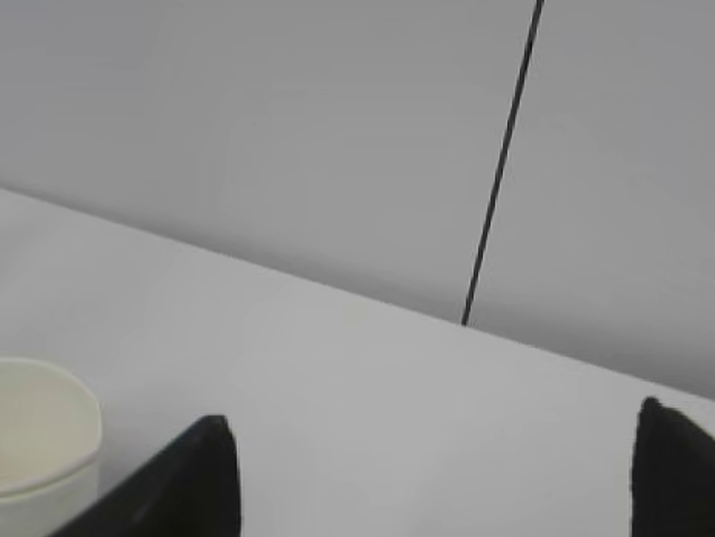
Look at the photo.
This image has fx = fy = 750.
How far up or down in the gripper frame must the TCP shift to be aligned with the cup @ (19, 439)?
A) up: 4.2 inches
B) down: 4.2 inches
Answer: B
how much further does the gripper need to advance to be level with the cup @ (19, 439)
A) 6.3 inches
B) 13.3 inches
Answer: A
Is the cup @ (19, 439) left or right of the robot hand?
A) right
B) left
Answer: B
